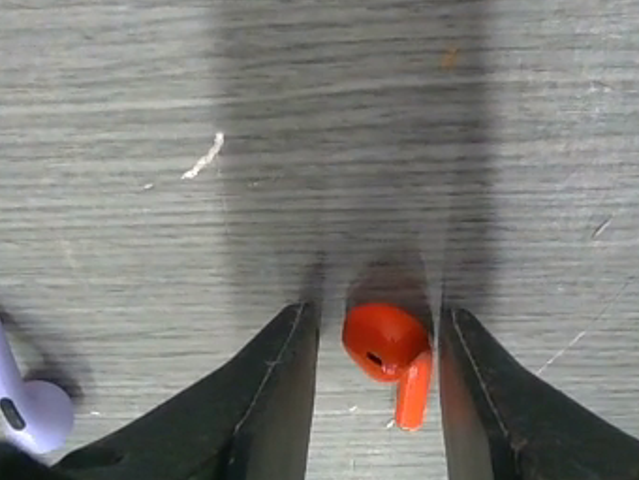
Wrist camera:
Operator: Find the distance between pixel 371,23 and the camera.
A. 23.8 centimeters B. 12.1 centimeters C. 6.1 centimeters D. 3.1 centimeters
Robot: B
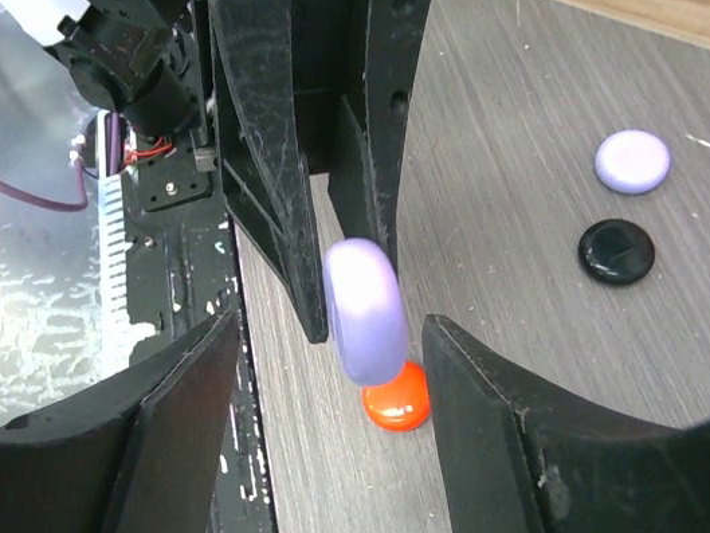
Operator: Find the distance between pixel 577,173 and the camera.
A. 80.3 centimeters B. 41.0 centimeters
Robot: B
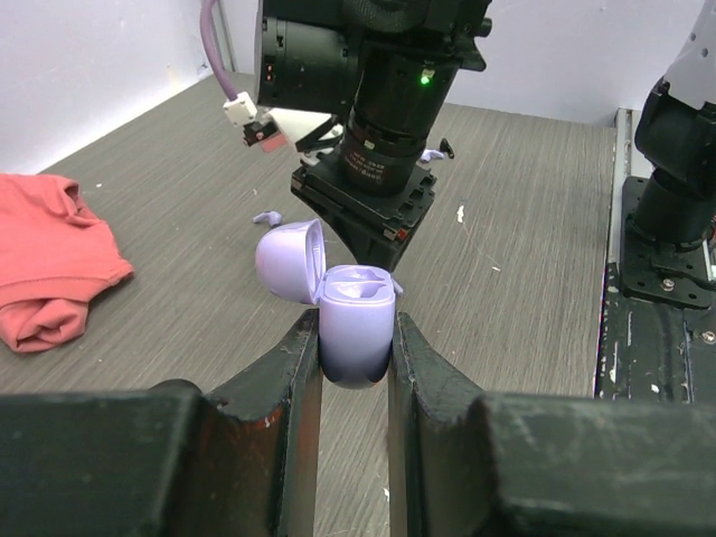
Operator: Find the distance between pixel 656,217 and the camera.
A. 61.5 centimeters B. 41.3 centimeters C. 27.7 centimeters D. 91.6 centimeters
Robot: B
